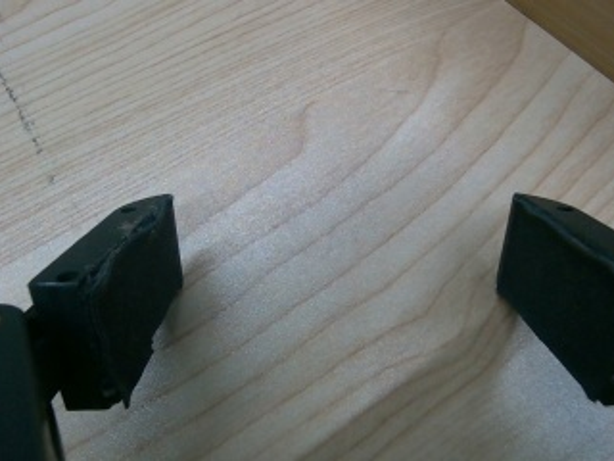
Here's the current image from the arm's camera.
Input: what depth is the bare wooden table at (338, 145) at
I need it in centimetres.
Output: Close to 12 cm.
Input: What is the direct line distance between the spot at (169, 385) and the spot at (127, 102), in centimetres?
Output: roughly 8 cm
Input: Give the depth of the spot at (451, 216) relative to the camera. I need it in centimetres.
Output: Around 11 cm.
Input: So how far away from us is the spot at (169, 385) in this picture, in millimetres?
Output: Depth: 91 mm.
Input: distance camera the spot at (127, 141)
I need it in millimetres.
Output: Its depth is about 118 mm.
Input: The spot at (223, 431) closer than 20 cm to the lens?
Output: Yes.
